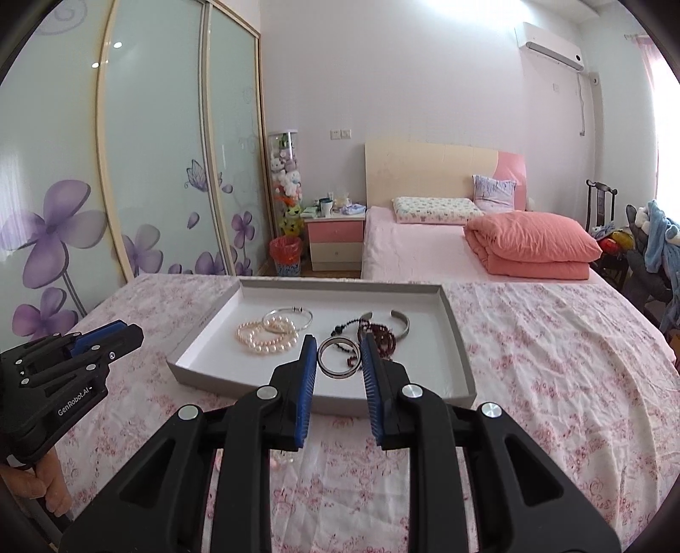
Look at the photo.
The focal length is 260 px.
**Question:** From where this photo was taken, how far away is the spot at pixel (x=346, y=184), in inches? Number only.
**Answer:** 85.1

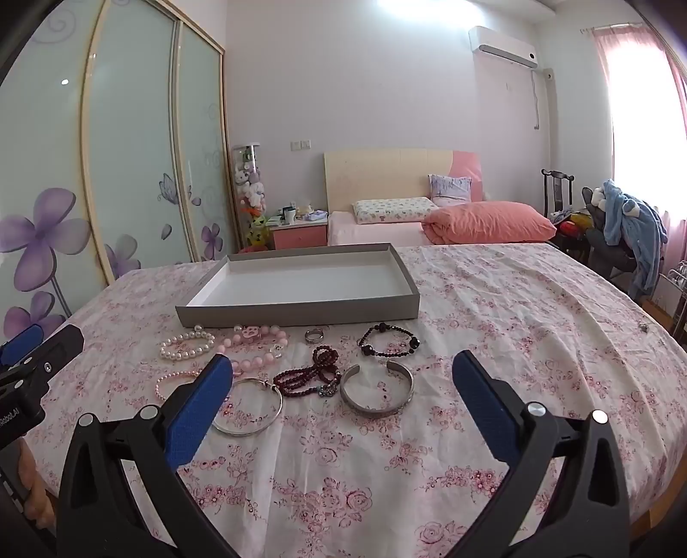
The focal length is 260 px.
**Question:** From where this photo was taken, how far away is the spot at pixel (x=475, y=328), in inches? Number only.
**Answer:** 11.3

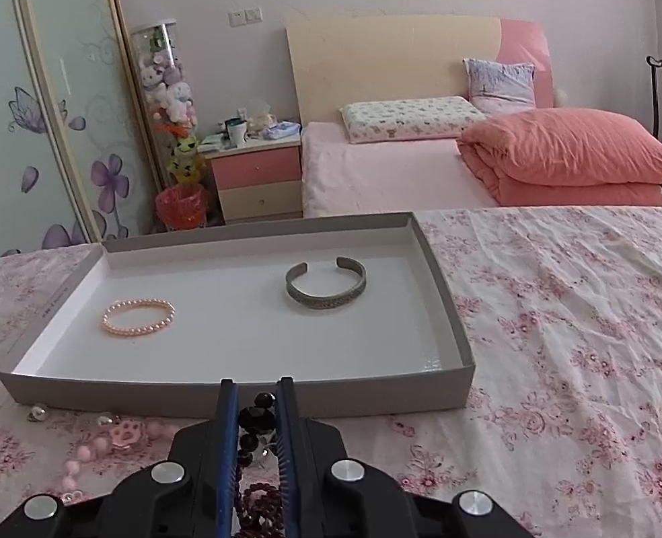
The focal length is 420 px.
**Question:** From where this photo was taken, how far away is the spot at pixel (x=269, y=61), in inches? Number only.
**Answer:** 78.8

